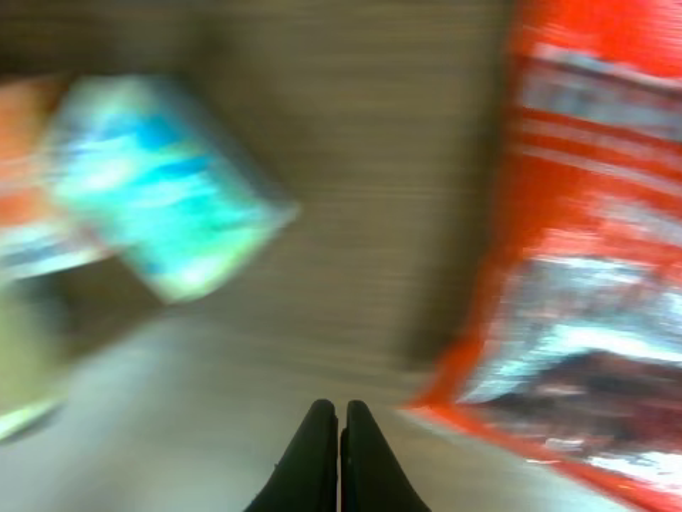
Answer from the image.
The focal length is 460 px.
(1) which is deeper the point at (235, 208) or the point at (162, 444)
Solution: The point at (162, 444).
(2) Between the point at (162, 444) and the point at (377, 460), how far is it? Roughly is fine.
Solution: 25 centimeters.
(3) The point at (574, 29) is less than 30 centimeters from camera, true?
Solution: Yes.
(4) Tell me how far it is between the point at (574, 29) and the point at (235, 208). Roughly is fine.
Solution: 11 centimeters.
